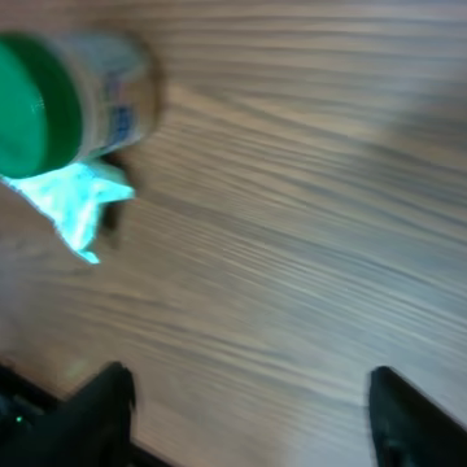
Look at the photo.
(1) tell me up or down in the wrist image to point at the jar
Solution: up
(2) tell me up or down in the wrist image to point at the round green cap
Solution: up
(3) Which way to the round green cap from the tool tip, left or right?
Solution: left
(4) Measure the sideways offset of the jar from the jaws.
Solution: left 94 mm
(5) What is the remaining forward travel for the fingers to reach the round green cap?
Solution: ~121 mm
